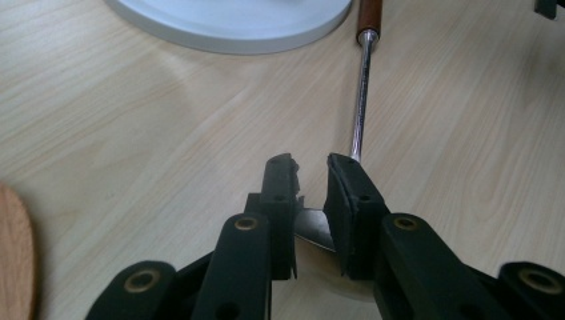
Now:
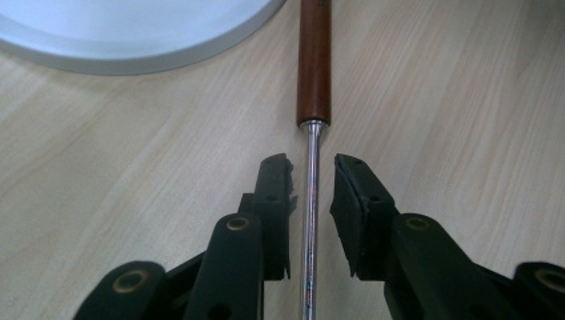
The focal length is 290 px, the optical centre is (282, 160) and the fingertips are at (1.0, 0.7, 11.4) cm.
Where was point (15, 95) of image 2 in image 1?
[133, 52]
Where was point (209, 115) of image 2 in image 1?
[276, 91]
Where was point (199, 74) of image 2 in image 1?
[271, 61]
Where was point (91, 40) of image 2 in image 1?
[198, 22]
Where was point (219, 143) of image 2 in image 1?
[282, 112]
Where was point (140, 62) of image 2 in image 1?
[231, 43]
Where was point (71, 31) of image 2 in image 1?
[185, 13]
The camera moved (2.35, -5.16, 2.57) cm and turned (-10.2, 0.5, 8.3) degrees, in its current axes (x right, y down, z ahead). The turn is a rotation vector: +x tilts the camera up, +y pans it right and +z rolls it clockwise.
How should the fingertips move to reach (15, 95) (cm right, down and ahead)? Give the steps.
In image 1: (133, 52)
Lens distortion: small
Without the rotation = (133, 52) rotated by (10.2, -0.5, -8.3) degrees = (98, 14)
Parallax in x = 98 - 15 = 83 px
Pixels from centre = 98 - 282 = -184 px
Depth = (focal length * move right - pixels from centre * move ahead) / parallax = (290 * 2.35 - (-184) * 2.57) / 83 = (681.5 - (-472.88)) / 83 = 1154.38 / 83 = 13.9 cm
Right of the camera = (x - centre x) * depth / focal length = (15 - 282) * 13.9 / 290 = -12.8 cm
Down from the camera = (y - centre y) * depth / focal length = (95 - 160) * 13.9 / 290 = -3.1 cm
From the fingertips = (right, down, depth) - fingertips = (-12.8, -3.1, 13.9) - (1.0, 0.7, 11.4) = (-13.8, -3.8, 2.5) cm
Between the fingers? no
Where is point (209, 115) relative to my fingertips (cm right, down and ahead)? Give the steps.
In image 1: (276, 91)
Lens distortion: small
Without the rotation = (276, 91) rotated by (10.2, -0.5, -8.3) degrees = (259, 35)
Parallax in y = 35 - 115 = -80 px
Pixels from centre = 35 - 160 = -125 px
Depth = (focal length * move down - pixels from centre * move ahead) / parallax = (290 * (-5.16) - (-125) * 2.57) / (-80) = (-1496.4 - (-321.25)) / (-80) = -1175.15 / (-80) = 14.7 cm
Right of the camera = (x - centre x) * depth / focal length = (209 - 282) * 14.7 / 290 = -3.7 cm
Down from the camera = (y - centre y) * depth / focal length = (115 - 160) * 14.7 / 290 = -2.3 cm
From the fingertips = (right, down, depth) - fingertips = (-3.7, -2.3, 14.7) - (1.0, 0.7, 11.4) = (-4.7, -3.0, 3.3) cm
Between the fingers? no
